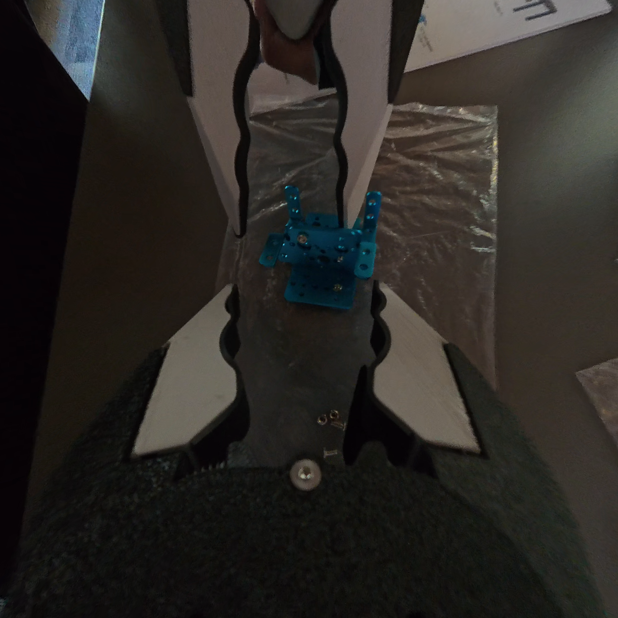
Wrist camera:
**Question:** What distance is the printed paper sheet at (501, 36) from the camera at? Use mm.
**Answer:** Depth: 194 millimeters.

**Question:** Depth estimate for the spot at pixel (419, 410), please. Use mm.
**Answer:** Close to 68 millimeters.

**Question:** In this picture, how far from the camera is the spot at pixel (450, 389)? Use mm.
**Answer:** The depth is 73 millimeters.

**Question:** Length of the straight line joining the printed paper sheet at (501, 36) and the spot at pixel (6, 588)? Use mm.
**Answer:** Around 480 millimeters.

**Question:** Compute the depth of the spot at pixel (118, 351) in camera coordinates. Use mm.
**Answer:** It's 170 millimeters away.

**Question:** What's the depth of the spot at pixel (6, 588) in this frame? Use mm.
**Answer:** 145 millimeters.

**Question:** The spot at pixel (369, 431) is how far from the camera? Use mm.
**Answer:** 76 millimeters from the camera.

